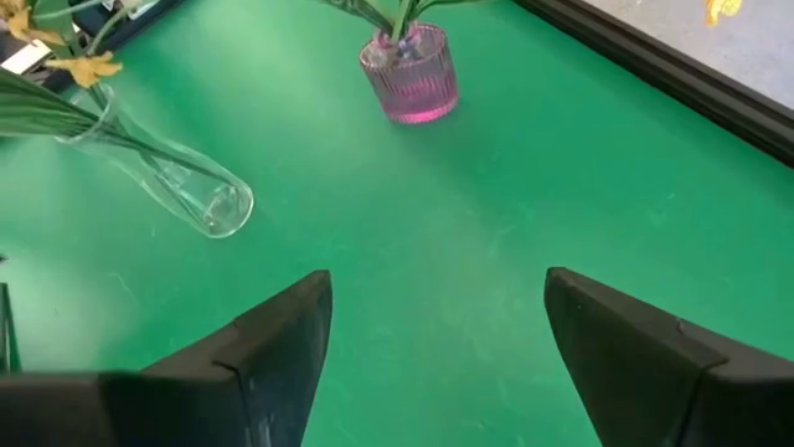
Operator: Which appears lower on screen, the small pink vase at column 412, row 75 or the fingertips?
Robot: the fingertips
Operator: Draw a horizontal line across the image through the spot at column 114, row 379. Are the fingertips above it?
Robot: yes
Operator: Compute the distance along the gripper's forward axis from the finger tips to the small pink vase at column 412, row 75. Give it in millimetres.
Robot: 227 millimetres
